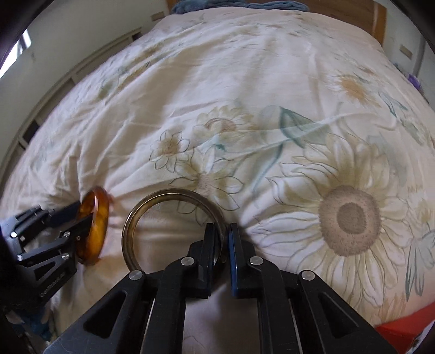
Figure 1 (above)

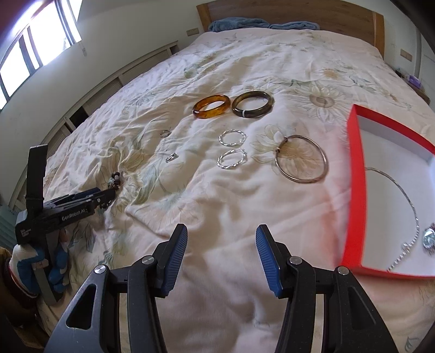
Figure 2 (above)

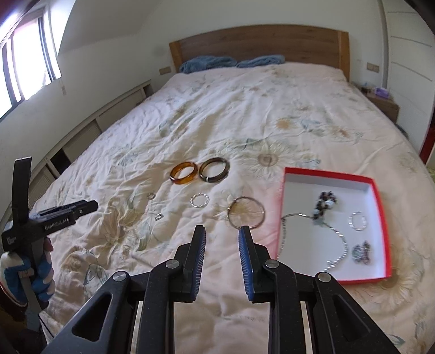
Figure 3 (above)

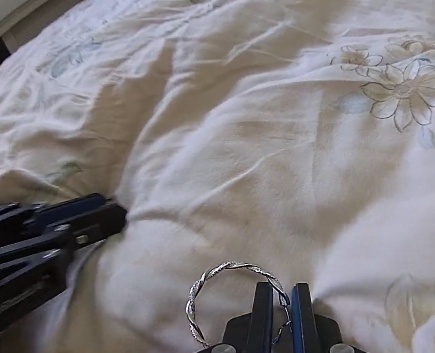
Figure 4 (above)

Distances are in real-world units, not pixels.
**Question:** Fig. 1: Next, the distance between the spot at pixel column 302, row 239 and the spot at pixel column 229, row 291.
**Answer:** Approximately 50 millimeters.

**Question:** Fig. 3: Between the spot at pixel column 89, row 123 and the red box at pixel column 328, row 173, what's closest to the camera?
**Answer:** The red box at pixel column 328, row 173 is nearer.

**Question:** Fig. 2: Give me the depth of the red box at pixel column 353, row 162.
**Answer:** 142 millimeters from the camera.

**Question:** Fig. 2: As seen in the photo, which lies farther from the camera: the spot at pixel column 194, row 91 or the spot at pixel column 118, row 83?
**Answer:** The spot at pixel column 118, row 83, by depth.

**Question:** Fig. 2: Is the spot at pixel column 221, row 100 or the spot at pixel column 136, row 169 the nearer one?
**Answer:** The closer one is the spot at pixel column 136, row 169.

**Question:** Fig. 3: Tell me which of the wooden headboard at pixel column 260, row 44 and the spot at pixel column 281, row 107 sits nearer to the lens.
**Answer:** Pretty sure it's the spot at pixel column 281, row 107.

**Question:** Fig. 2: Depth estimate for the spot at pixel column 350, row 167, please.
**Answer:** Close to 163 millimeters.

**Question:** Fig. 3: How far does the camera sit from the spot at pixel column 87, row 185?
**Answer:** I'd estimate 507 millimeters.

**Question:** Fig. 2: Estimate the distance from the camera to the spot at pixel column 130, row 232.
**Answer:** Its depth is about 187 millimeters.

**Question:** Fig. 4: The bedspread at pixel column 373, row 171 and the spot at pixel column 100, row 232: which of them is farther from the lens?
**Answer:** Farther: the spot at pixel column 100, row 232

